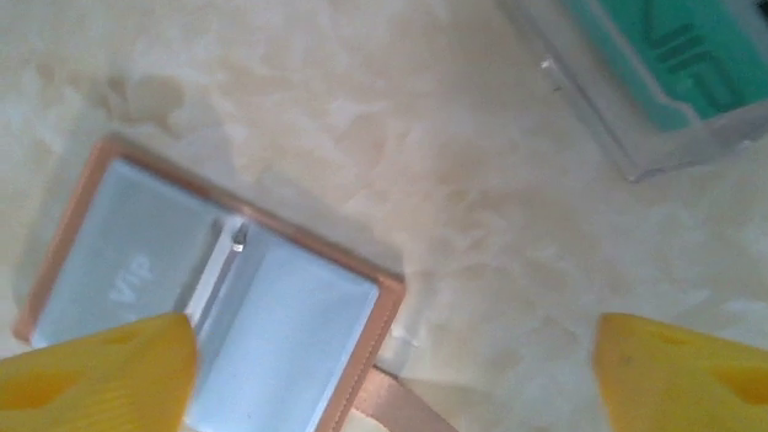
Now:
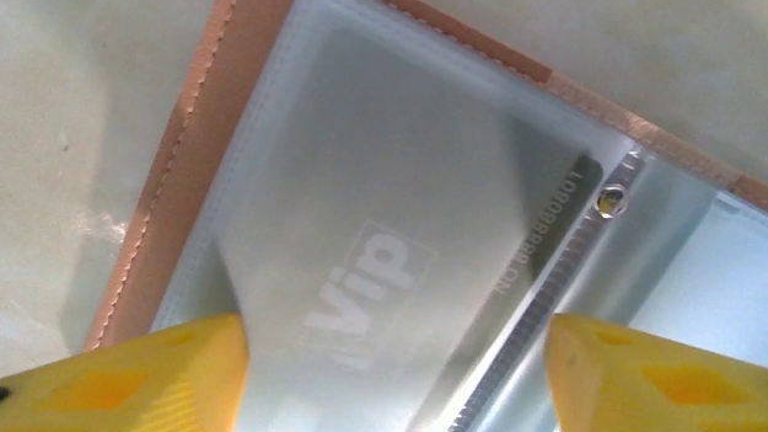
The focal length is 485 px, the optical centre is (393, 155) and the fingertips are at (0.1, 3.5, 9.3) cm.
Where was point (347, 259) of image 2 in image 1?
[125, 267]
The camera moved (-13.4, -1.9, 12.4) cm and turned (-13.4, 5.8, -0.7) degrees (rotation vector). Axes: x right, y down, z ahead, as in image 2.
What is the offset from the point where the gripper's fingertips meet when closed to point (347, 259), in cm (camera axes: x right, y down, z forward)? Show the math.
Match in image 1: (125, 267)
Lens distortion: small
Corrected for the turn = (125, 267) rotated by (13.4, -5.8, 0.7) degrees = (64, 151)
Disparity in x = 64 - 347 = -283 px
Pixels from centre = 64 - 393 = -329 px
Depth = (focal length × move right - pixels from centre × move ahead) / disparity = (485 × (-13.4) - (-329) × 12.4) / (-283) = (-6499 - (-4079.6)) / (-283) = -2419.4 / (-283) = 8.5 cm
Right of the camera = (x - centre x) × depth / focal length = (347 - 393) × 8.5 / 485 = -0.8 cm
Down from the camera = (y - centre y) × depth / focal length = (259 - 155) × 8.5 / 485 = 1.8 cm
From the fingertips = (right, down, depth) - fingertips = (-0.8, 1.8, 8.5) - (0.1, 3.5, 9.3) = (-0.9, -1.7, -0.8) cm
Would the fingertips close on that exact spot? no
